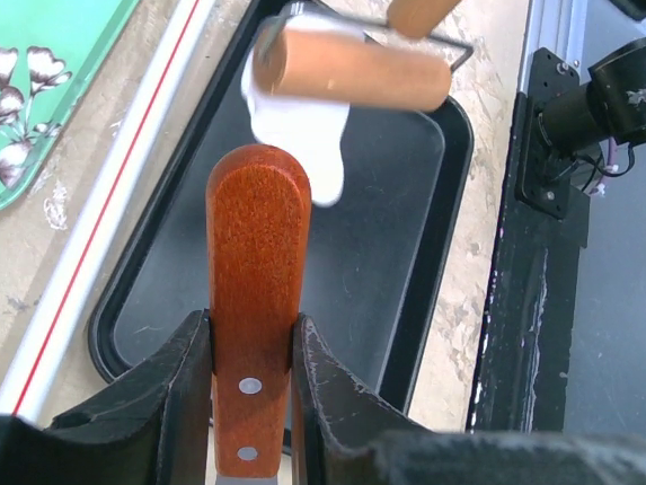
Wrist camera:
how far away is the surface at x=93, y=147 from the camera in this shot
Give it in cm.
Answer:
31.4 centimeters.
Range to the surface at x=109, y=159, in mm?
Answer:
294 millimeters.
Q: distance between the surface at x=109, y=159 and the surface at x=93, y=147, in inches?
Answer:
1.2 inches.
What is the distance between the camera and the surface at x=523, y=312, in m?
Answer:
0.491 meters.
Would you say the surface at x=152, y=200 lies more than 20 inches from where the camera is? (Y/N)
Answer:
N.
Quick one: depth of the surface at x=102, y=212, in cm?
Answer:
28.3 centimeters.
